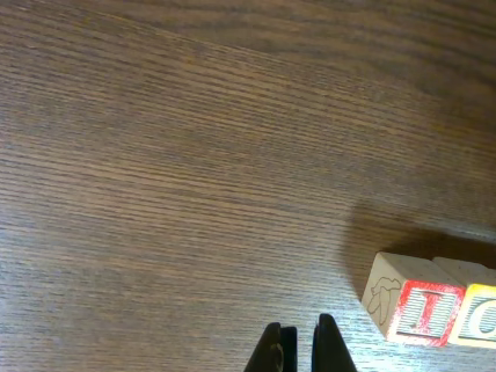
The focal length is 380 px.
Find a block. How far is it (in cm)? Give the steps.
Pixel: (411, 299)
Edge pixels: (367, 287), (455, 315)
Apparent size = sqrt((455 - 367)^2 + (315 - 287)^2) = 92 px
Actual size ≈ 4.0 cm
Depth = focal length * actual size / apparent size = 380 * 4.0 / 92 = 16.5 cm
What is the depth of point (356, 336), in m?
0.192
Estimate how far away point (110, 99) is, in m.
0.143
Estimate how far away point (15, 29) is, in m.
0.132
